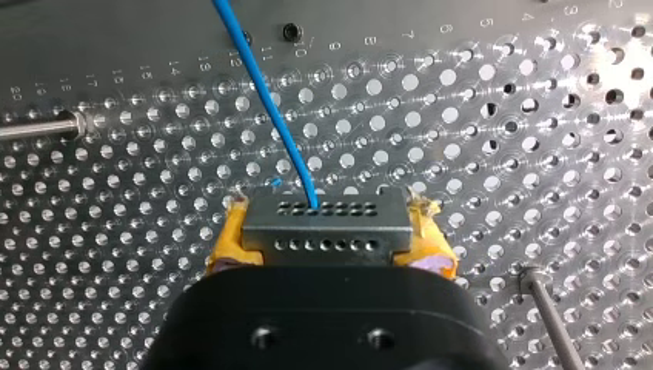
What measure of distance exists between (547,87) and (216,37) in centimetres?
18.7

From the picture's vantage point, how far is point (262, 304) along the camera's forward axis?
0.079 meters

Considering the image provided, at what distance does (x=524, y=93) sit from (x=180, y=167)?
210 mm

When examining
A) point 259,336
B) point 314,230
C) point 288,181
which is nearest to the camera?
point 259,336

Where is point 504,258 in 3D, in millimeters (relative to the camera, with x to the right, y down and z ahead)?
(103, 35, 273)

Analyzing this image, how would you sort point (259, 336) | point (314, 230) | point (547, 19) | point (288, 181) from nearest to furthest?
point (259, 336) < point (314, 230) < point (547, 19) < point (288, 181)

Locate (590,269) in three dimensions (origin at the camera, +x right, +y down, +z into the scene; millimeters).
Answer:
(150, 41, 266)

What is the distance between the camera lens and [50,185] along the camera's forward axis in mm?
326

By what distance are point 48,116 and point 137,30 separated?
0.090 metres

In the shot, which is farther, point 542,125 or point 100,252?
point 100,252

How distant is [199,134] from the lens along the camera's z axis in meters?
0.293

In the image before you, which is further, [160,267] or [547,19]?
[160,267]

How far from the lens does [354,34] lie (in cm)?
25.7

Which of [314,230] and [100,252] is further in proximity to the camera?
[100,252]

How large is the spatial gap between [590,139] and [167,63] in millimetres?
246

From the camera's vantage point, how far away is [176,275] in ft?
1.055

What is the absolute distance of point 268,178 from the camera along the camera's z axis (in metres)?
0.291

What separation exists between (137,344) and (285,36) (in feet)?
0.800

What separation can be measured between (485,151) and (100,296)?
284 millimetres

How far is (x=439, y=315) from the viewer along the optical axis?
77mm

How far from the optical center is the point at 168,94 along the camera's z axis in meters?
0.290

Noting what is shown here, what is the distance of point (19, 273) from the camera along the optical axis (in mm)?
350

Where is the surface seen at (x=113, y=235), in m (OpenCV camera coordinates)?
(-0.150, 0.026, 0.325)
